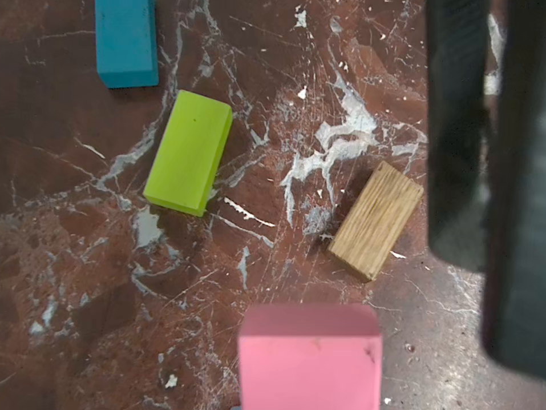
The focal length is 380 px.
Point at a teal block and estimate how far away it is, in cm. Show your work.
Location: (126, 57)
Endpoints: (95, 33), (155, 29)
Span in the image = sqrt((155 - 95)^2 + (33 - 29)^2) = 60 px
Actual span ≈ 3.3 cm
Distance from the camera = focal length * actual span / span in the image = 380 * 3.3 / 60 = 20.9 cm
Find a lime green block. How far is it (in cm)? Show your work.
Location: (198, 125)
Endpoints: (171, 208), (205, 97)
Span in the image = sqrt((205 - 171)^2 + (208 - 97)^2) = 116 px
Actual span ≈ 6.2 cm
Distance from the camera = focal length * actual span / span in the image = 380 * 6.2 / 116 = 20.3 cm
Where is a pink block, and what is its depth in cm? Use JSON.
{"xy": [309, 347], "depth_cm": 7.4}
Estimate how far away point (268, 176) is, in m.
0.226
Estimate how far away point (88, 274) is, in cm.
20.4
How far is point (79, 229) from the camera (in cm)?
20.8
